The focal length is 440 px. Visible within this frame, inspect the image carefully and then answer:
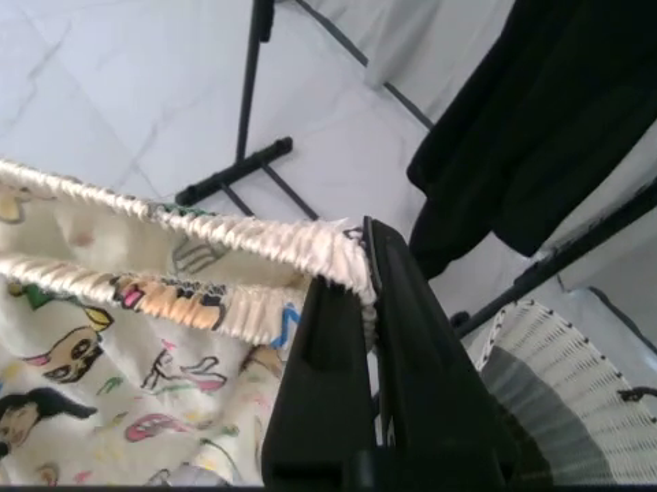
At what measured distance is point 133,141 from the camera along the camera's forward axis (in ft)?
4.057

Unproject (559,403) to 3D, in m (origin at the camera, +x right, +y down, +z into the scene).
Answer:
(0.427, 0.294, 0.824)

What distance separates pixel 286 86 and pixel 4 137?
0.829 m

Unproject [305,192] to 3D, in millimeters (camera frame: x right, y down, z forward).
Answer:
(-68, -158, 1303)

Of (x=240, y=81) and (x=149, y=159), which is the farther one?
(x=240, y=81)

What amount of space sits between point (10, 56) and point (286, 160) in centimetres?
86.4

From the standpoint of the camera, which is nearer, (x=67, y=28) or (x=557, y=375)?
(x=557, y=375)

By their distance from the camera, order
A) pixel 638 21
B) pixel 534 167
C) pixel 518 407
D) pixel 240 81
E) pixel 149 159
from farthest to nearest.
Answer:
pixel 240 81 > pixel 149 159 > pixel 518 407 > pixel 534 167 > pixel 638 21

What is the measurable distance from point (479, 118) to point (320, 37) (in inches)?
47.89

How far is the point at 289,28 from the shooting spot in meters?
1.638

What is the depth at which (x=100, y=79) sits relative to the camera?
1.315m

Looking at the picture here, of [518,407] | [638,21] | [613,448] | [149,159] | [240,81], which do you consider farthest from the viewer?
[240,81]

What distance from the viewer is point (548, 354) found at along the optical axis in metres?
0.798

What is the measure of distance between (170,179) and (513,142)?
964 mm

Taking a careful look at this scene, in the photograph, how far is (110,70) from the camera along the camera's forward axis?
1.342 metres

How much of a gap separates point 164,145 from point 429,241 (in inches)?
34.01

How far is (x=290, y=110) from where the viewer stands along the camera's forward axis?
1445 millimetres

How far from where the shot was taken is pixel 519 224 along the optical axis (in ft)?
1.445

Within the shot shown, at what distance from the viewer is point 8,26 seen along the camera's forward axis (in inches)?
52.57

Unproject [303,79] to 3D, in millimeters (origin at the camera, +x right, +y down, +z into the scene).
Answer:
(-89, -571, 1526)

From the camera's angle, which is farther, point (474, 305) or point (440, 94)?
point (440, 94)

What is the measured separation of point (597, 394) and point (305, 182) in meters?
0.890

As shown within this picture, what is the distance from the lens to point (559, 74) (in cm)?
43.1
